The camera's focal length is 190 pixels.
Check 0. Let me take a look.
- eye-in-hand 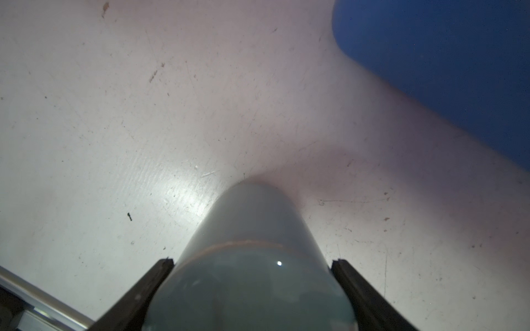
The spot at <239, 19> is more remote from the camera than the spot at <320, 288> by 7.6cm.
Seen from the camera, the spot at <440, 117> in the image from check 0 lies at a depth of 14.2cm.
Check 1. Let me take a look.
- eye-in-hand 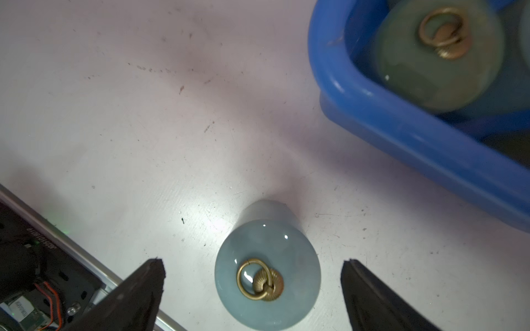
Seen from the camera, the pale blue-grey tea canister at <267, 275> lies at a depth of 12.5cm.
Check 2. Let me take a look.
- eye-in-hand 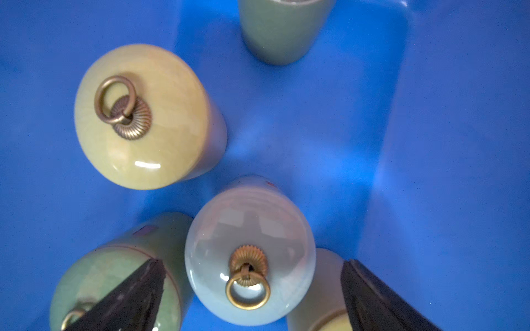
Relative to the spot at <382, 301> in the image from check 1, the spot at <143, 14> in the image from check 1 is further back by 16.7cm.
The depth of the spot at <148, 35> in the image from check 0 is 14.2cm.
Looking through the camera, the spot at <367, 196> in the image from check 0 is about 15.2cm away.
